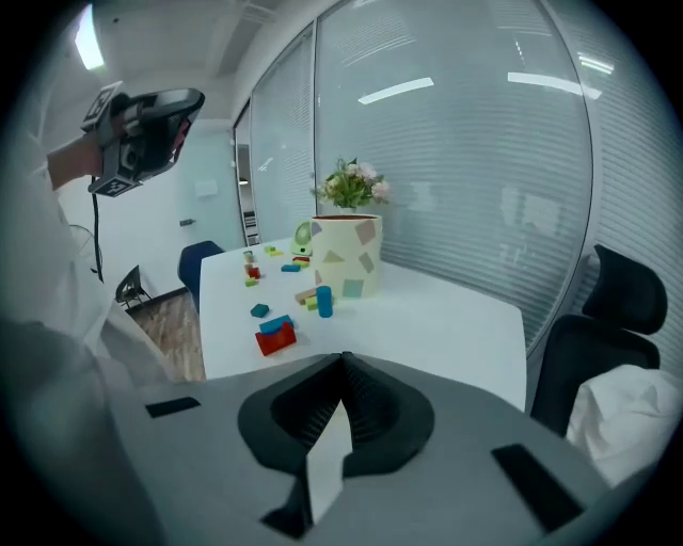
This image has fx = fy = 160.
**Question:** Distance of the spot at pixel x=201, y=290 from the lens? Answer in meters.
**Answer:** 0.43

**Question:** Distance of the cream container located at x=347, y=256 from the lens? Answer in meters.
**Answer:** 0.34

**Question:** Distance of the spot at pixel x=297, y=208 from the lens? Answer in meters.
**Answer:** 1.00

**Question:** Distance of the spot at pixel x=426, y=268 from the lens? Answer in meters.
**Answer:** 0.54

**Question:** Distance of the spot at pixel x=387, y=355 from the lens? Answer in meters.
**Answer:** 0.24

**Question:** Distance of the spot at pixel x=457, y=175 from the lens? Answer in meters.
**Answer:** 0.38

